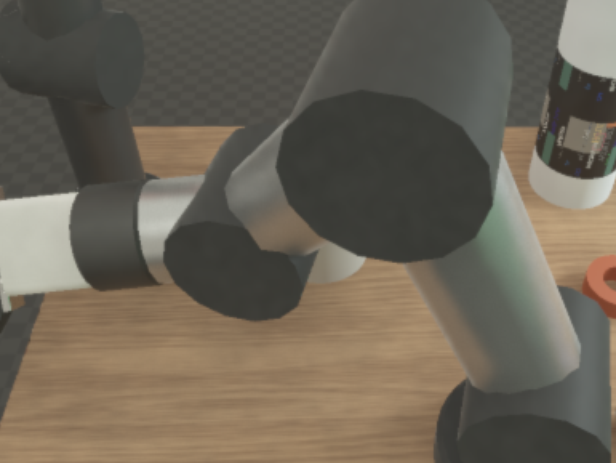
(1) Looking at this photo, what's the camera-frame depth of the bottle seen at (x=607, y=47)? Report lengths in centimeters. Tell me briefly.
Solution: The bottle seen at (x=607, y=47) sits about 59.1cm away.
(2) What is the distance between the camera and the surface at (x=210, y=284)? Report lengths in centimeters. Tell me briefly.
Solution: Somewhere near 50.1cm.
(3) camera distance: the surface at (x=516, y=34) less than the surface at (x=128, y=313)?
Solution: no
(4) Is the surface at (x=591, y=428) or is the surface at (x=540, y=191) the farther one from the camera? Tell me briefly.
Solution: My answer is the surface at (x=540, y=191).
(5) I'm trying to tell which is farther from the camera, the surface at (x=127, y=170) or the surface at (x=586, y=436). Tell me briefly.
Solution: The surface at (x=127, y=170) is further away.
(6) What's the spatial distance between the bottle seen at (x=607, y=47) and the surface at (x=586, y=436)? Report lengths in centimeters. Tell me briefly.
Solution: I get 34.7cm.
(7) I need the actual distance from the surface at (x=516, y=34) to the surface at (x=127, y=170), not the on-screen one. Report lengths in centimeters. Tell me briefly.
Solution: About 177.6cm, straight-line.
